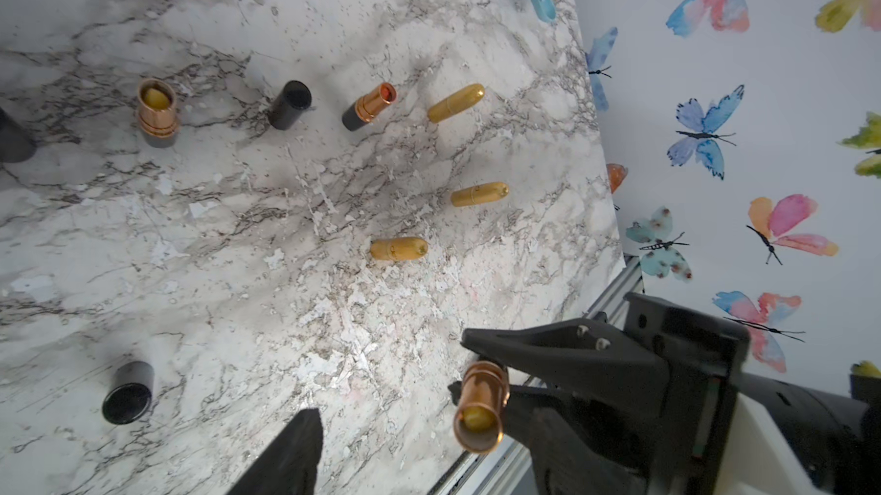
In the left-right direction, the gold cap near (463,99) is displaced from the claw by 4.0 cm to the right.
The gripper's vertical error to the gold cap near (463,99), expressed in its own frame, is 5.4 cm up.
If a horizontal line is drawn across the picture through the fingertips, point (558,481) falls below it.
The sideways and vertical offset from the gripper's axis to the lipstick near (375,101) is 3.8 cm to the left and 6.0 cm up.
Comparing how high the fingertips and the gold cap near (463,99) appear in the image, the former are lower.
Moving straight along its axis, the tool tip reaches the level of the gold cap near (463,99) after 28.5 cm.
